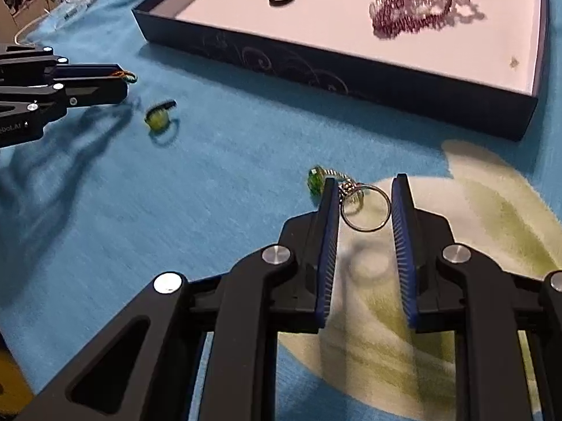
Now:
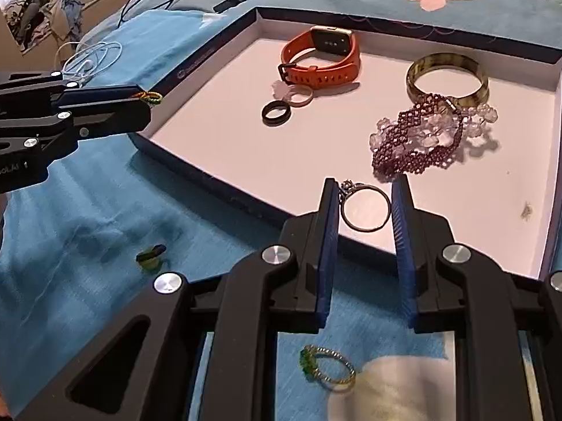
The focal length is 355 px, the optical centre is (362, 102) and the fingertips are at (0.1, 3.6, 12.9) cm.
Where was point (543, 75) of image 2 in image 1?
out of view
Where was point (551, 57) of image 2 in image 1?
out of view
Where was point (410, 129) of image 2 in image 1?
out of view
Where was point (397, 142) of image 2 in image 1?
[394, 7]
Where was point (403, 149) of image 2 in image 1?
[399, 14]
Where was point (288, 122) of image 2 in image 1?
[293, 3]
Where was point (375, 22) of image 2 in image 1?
out of view
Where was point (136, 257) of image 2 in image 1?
[145, 116]
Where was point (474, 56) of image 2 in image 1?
out of view
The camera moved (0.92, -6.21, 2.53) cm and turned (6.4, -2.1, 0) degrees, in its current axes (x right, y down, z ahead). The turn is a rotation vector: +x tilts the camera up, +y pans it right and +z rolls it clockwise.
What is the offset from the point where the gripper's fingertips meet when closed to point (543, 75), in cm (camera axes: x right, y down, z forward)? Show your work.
In image 1: out of view, so can't triangulate
Estimated depth ~ 24.6 cm
Right of the camera ~ 13.8 cm
Down from the camera ~ -2.1 cm
Offset = (right, down, depth) - fingertips = (13.8, -2.1, 24.6) - (0.1, 3.6, 12.9) = (13.7, -5.7, 11.7) cm
If I closed now, would that point be between the fingertips? no
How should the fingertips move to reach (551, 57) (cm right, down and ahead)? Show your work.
In image 1: out of view, so can't triangulate
Estimated depth ~ 23.9 cm
Right of the camera ~ 14.2 cm
Down from the camera ~ -3.4 cm
Offset = (right, down, depth) - fingertips = (14.2, -3.4, 23.9) - (0.1, 3.6, 12.9) = (14.1, -7.0, 11.0) cm
If I closed now, would that point be between the fingertips? no
